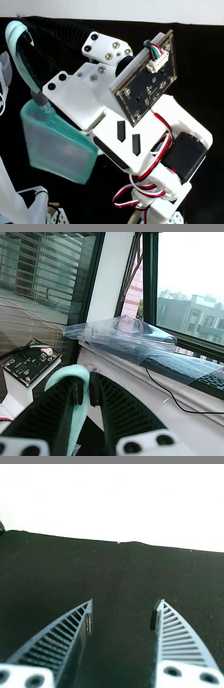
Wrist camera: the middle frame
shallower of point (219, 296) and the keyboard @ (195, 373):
the keyboard @ (195, 373)
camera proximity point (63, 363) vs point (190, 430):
point (190, 430)
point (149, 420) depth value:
9.2 cm
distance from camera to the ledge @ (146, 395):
55.3 cm
